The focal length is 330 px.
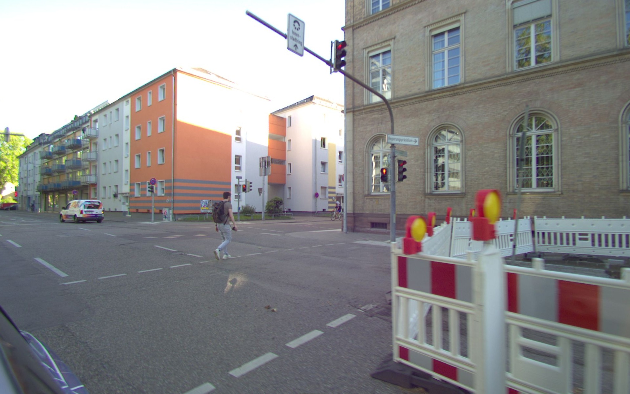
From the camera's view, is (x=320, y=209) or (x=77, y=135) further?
(x=77, y=135)

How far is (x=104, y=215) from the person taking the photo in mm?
25462

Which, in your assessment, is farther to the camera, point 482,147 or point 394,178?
point 394,178

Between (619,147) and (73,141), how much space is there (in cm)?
5389

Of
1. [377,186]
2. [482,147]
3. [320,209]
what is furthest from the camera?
[320,209]

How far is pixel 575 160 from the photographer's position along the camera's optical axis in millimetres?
10615

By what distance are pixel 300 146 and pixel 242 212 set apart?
11.8 metres

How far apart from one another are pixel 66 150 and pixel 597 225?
6171 cm

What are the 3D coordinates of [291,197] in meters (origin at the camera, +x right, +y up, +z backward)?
(-2.21, -0.21, -38.26)

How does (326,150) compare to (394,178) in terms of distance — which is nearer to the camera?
(394,178)

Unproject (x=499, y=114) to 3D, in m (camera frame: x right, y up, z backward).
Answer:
(6.98, 2.91, -12.05)

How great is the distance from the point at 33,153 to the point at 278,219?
65748 millimetres

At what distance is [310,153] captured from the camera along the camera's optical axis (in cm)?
3589

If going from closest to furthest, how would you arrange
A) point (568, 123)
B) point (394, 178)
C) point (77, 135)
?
point (568, 123), point (394, 178), point (77, 135)

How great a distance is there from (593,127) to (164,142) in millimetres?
28260

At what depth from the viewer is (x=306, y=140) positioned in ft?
120

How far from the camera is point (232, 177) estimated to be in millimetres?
31187

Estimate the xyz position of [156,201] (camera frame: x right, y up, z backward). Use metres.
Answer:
(-13.73, -0.52, -29.24)

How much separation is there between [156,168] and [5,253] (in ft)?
69.9

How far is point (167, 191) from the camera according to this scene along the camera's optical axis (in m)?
27.9

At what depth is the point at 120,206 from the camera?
3479 cm

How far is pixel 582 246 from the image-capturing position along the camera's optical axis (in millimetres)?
8574

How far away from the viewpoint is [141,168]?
31585mm
